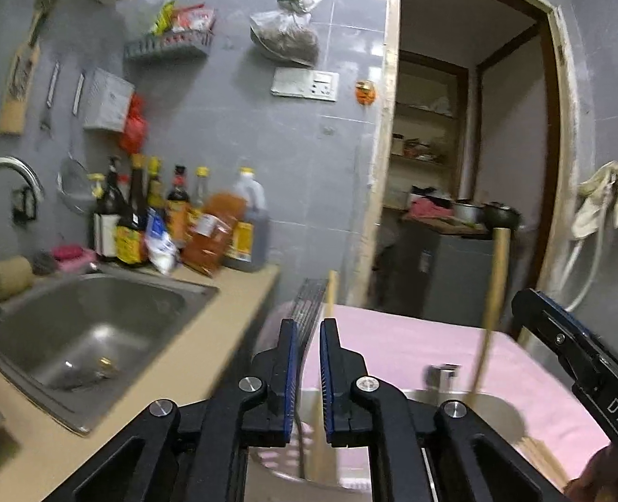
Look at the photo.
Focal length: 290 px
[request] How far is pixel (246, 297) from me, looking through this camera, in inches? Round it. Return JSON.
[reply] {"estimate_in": 22}
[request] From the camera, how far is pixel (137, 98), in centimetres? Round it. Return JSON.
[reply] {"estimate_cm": 64}
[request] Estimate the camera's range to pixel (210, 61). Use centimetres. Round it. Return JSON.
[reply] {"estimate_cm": 68}
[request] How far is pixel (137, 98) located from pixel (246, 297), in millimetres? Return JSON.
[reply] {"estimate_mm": 651}
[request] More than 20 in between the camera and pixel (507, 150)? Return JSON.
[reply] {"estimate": true}
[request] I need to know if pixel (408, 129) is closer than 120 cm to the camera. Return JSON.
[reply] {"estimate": false}
